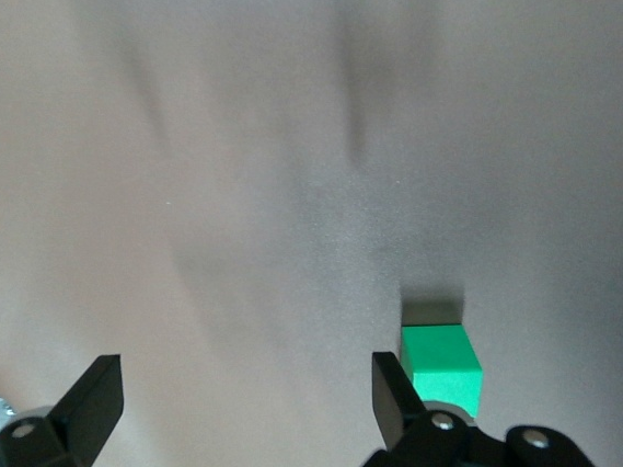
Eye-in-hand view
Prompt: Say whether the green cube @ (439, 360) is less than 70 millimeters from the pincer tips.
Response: no

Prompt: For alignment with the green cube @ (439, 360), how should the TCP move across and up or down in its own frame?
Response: right: 97 millimeters / down: 27 millimeters

